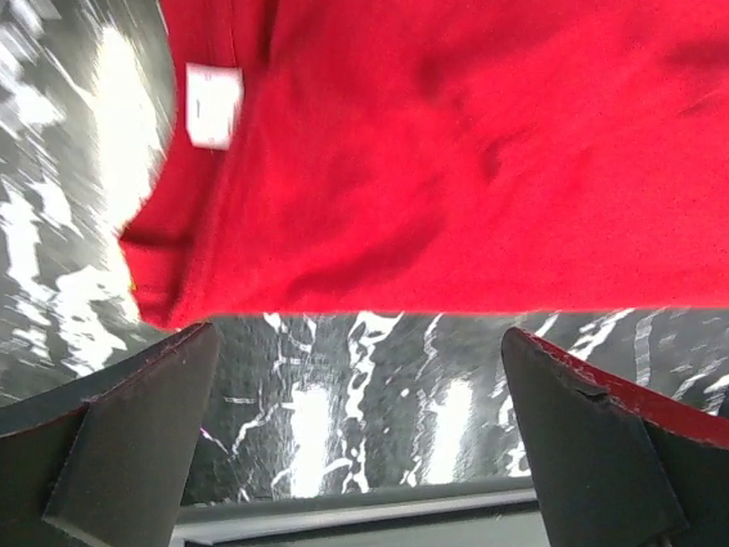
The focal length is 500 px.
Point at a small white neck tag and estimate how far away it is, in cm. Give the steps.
Location: (212, 106)
Endpoints: (210, 148), (215, 67)
Apparent size = √((215 - 210)² + (148 - 67)²) = 81 px
Physical size ≈ 3.2 cm
Depth = focal length · physical size / apparent size = 500 · 3.2 / 81 = 19.8 cm
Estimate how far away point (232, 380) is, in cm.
27.1
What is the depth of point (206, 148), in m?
0.211
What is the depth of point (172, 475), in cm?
11.7
